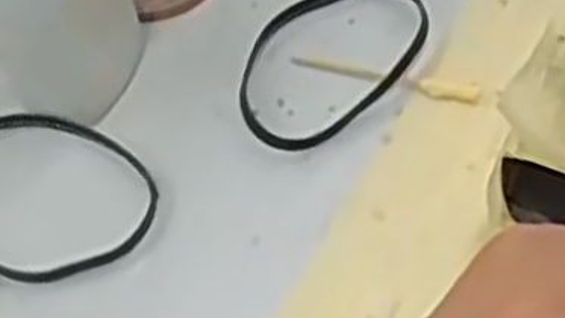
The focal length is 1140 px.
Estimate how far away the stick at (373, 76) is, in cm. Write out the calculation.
Opposite edges: (292, 63), (485, 97)
Physical span ≈ 5.8 cm
Apparent span = √((485 - 292)² + (97 - 63)²) = 196 px
Depth = focal length × physical span / apparent span = 1140 × 5.8 / 196 = 33.7 cm
